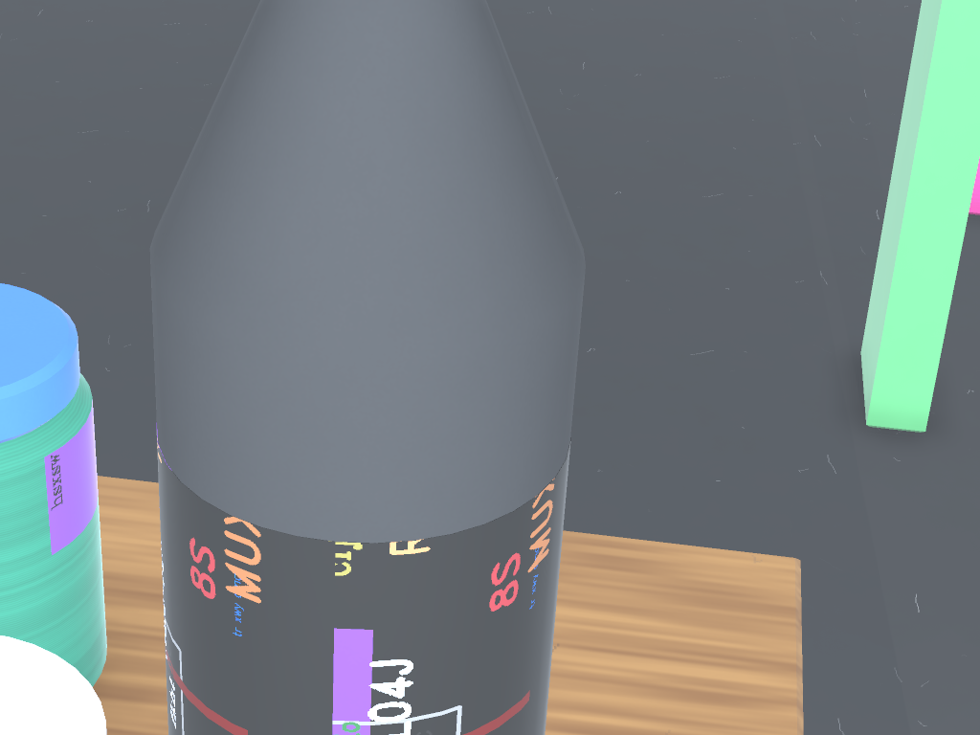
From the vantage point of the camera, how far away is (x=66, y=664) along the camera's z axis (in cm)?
17.1

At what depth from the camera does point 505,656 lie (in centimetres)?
35.4

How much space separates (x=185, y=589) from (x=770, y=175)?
2.009m

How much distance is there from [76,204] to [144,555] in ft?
5.330

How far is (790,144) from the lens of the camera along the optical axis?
93.99 inches

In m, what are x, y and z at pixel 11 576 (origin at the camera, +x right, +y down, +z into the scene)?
(-0.115, 0.051, 0.470)

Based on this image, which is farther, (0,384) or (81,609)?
(81,609)

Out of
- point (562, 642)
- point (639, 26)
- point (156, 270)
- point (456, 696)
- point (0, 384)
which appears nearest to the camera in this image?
point (156, 270)

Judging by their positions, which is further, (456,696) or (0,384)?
(0,384)

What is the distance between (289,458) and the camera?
0.320 meters

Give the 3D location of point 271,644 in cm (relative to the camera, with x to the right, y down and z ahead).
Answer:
(-3.8, 4.9, 34.1)

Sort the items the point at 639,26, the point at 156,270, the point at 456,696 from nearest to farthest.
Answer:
the point at 156,270 < the point at 456,696 < the point at 639,26

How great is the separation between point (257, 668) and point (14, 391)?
0.135 metres

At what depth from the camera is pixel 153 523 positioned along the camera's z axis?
23.04 inches

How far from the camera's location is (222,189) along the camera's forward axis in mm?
315

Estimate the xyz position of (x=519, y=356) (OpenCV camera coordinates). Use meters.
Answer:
(0.005, -0.002, 0.321)

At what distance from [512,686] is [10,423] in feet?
0.510

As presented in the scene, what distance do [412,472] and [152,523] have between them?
0.280 m

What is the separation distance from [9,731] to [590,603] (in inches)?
16.05

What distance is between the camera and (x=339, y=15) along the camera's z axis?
0.302 m

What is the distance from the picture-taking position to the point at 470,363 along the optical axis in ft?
1.032

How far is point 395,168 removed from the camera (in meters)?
0.305

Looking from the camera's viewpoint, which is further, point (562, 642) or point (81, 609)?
point (562, 642)
